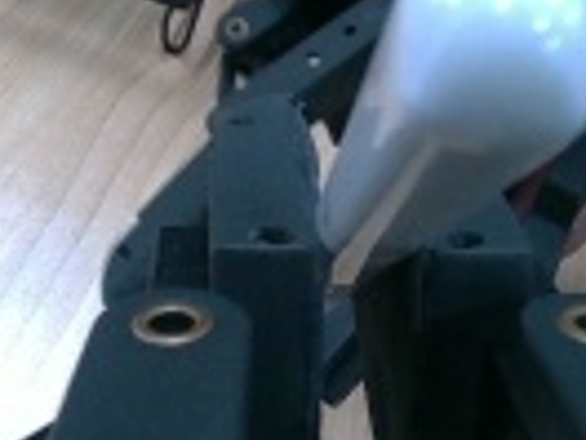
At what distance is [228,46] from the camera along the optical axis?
8.83 inches

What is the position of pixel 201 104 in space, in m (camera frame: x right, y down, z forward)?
(-0.034, -0.043, 0.360)

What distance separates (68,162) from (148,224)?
12.6 cm

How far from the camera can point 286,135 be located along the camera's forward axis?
107mm

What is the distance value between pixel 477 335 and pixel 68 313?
21.9 centimetres

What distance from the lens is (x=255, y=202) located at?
9.2 centimetres

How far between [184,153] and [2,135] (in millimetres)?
63

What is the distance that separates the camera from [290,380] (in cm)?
8.6

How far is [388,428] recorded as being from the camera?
9.3 centimetres

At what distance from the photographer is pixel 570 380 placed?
0.233 ft

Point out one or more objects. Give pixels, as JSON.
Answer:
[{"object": "white utensil", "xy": [459, 95]}]

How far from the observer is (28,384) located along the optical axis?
0.268m

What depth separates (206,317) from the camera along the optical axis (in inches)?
3.09

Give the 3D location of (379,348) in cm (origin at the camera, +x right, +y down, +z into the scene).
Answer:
(0.8, 1.3, 9.6)
